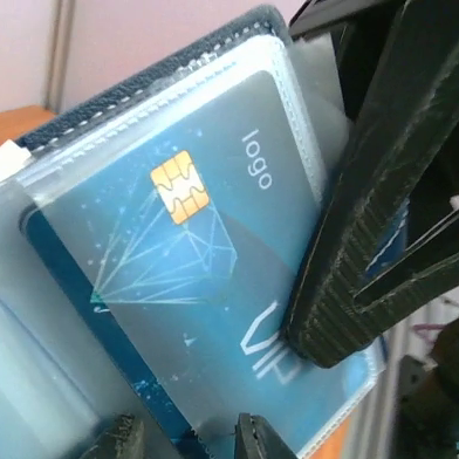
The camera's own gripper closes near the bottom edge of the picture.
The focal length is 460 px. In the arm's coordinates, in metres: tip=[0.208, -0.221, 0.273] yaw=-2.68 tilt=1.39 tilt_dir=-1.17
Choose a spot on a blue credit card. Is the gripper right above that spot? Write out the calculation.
Blue credit card: pixel (175, 248)
Spot straight below the gripper: (189, 440)
Error right in the image ~ -0.013 m
Error up in the image ~ 0.013 m
Image right, in the arm's axes = (cos(yaw), sin(yaw)) = (cos(-2.68), sin(-2.68)) = (-0.895, -0.445)
Image up, in the arm's axes = (-sin(yaw), cos(yaw)) = (0.445, -0.895)
Move = error right * image right + error up * image up = -0.013 * (-0.895, -0.445) + 0.013 * (0.445, -0.895) = (0.017, -0.006) m
Target = tip + move = (0.208, -0.221) + (0.017, -0.006) = (0.225, -0.227) m
Distance to move = sqrt(0.017**2 + (-0.006)**2) = 0.018 m
Lined up (within 0.02 m)? 0.018 < 0.02, so yes
